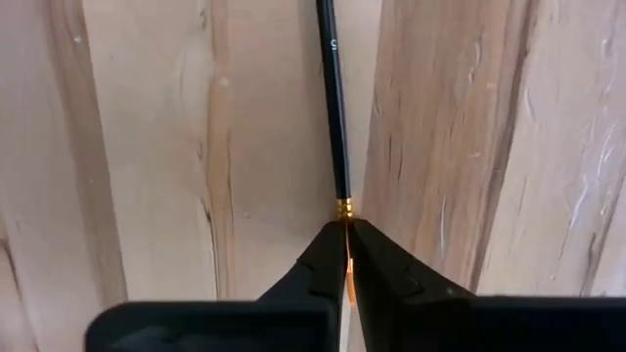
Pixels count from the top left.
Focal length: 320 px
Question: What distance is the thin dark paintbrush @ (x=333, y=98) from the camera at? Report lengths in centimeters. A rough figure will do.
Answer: 8

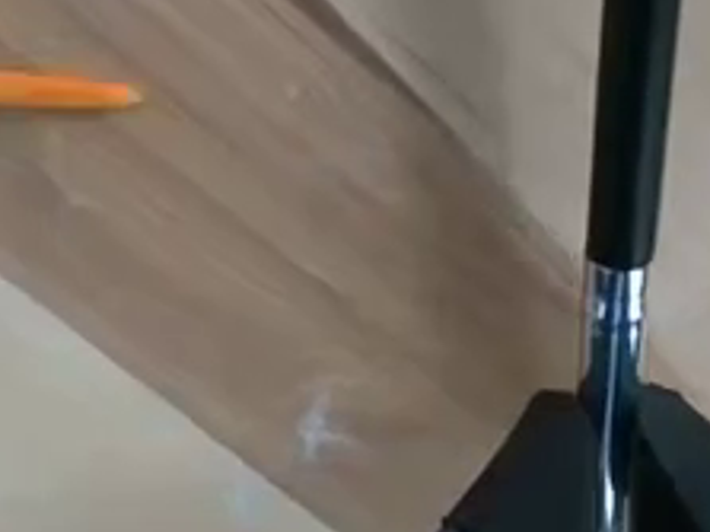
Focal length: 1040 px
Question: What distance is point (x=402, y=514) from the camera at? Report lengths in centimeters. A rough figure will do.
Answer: 12

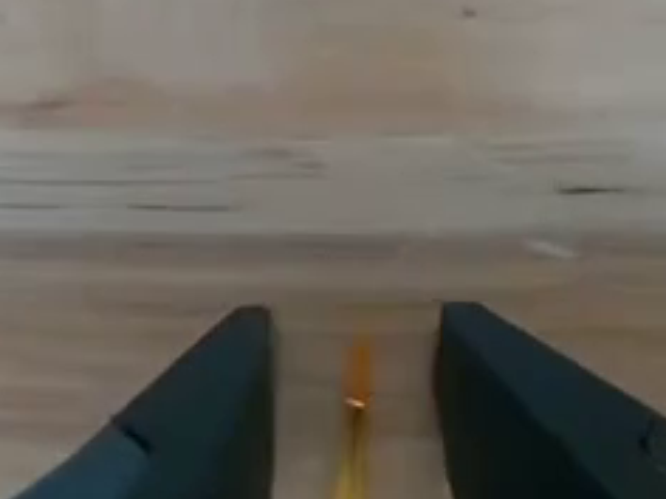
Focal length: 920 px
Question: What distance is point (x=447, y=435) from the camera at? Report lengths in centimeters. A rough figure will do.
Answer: 10

